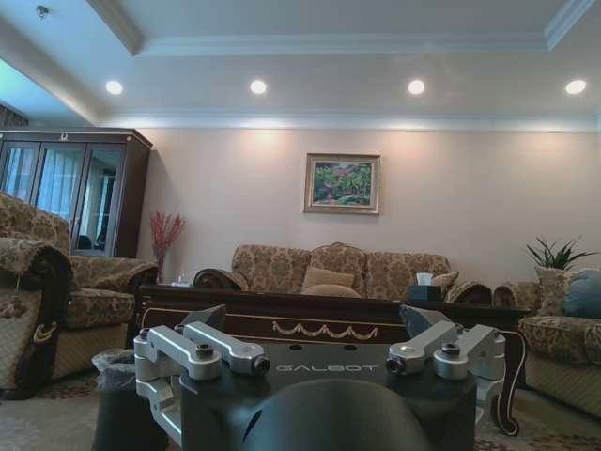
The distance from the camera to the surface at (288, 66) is 332 cm.
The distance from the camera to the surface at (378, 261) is 344 cm.
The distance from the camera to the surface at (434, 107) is 389 cm.
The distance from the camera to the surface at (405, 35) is 301 cm.
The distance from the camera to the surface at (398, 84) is 349 cm.
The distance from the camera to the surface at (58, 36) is 310 cm.
